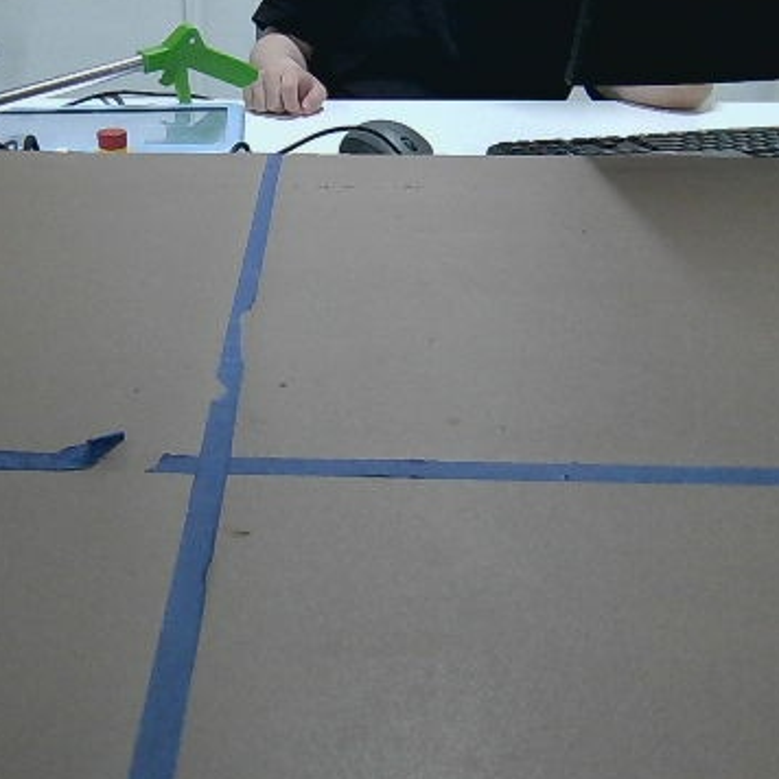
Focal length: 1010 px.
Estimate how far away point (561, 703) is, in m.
0.24
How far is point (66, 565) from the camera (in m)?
0.28
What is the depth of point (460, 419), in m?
0.36
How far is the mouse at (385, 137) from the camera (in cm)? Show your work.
True size ≈ 8.3 cm
Opposite edges: (344, 137), (425, 137)
Size in pixels = 425 - 344 = 81 px
Depth = focal length × true size / size in pixels = 1010 × 8.3 / 81 = 103.5 cm
